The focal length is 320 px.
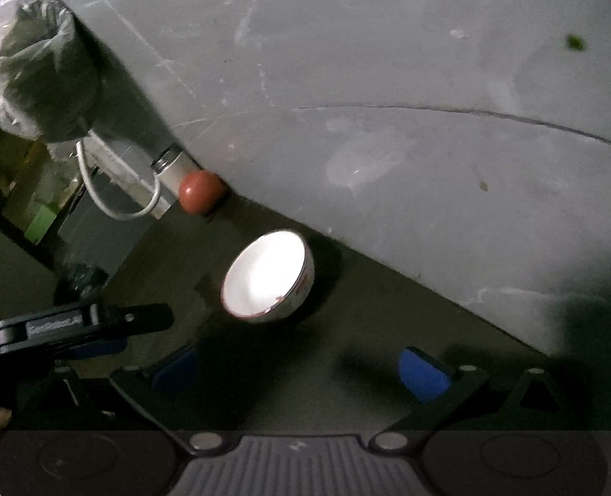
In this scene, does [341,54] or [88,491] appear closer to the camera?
[88,491]

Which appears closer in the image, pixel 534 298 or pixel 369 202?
pixel 534 298

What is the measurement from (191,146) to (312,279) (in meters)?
0.32

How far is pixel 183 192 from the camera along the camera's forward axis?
46.1cm

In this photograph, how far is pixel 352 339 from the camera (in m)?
0.22

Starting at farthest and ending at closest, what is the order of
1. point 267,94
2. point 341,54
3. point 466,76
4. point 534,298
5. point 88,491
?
point 267,94, point 534,298, point 341,54, point 466,76, point 88,491

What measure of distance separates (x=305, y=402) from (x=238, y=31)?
0.23 m

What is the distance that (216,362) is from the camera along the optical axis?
277mm

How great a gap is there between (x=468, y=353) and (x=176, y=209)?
57.2 cm

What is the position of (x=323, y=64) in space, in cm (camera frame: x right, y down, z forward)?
(0.7, -7.3, 10.9)

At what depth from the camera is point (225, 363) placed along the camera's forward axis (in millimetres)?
271

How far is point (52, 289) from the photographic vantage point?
1587 mm

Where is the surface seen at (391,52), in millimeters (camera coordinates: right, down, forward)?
(27, -62, 82)

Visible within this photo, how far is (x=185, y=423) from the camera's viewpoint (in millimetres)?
59

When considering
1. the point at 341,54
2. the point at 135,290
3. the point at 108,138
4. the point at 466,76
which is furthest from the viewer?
the point at 108,138

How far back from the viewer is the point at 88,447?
0.04 metres

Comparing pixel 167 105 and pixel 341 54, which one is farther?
pixel 167 105

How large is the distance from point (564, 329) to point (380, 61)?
14.4 centimetres

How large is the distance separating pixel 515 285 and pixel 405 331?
0.295ft

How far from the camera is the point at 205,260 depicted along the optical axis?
402 mm

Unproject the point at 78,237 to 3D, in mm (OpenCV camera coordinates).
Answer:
(-889, -59, 1009)

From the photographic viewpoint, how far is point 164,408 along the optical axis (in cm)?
6.4

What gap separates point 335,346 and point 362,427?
2.59 inches
